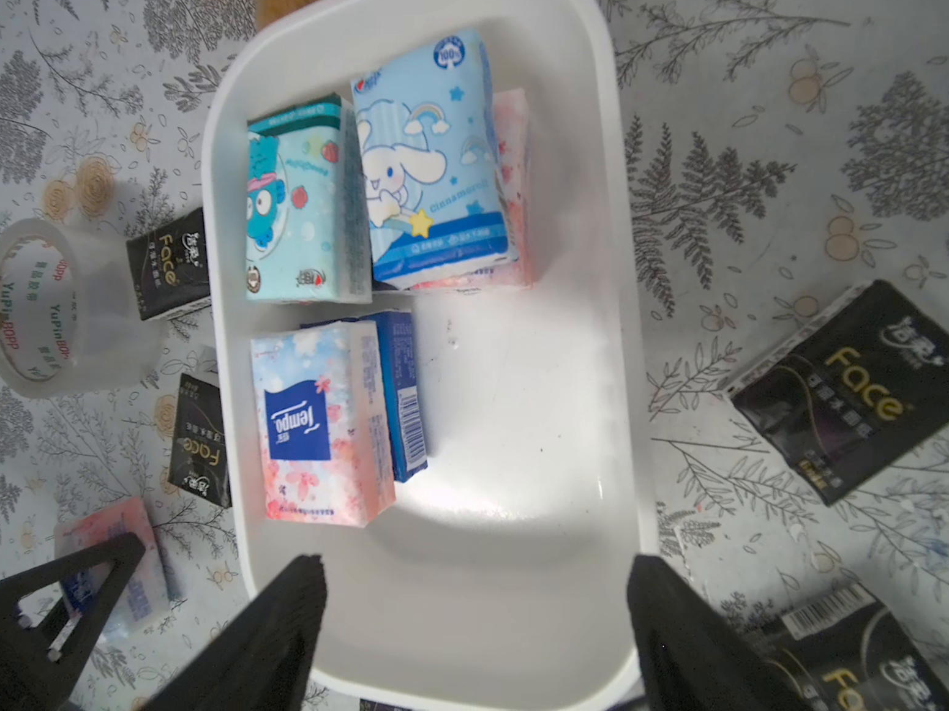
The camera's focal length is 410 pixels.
[INFO] sideways offset of the storage box near <529, 389> from fingertips: right 24mm
[INFO] approach-axis distance from the jaw tips to the storage box near <529, 389>: 103mm
